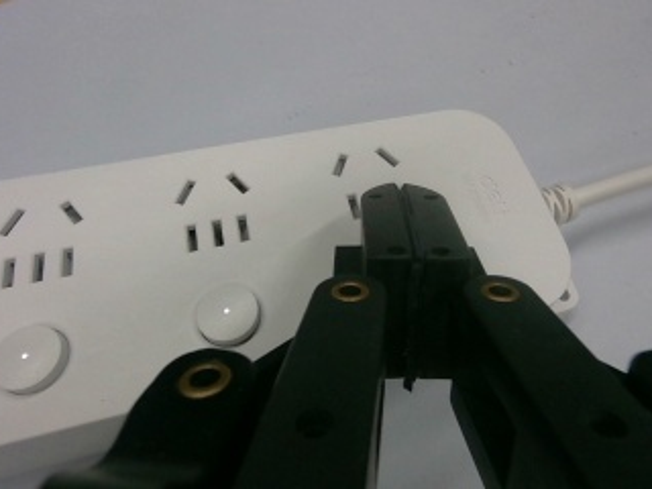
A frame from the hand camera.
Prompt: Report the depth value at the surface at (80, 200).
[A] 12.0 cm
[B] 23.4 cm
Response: A

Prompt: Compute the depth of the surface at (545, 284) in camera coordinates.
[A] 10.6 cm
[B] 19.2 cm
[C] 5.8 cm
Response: A

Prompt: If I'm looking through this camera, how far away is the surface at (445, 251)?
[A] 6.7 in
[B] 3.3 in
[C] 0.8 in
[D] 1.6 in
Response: B

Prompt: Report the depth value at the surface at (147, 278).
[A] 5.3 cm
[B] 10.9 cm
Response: B

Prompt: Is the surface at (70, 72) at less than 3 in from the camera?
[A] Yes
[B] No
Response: B

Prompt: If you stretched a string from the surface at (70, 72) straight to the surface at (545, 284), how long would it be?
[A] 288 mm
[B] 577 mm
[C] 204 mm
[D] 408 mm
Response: C

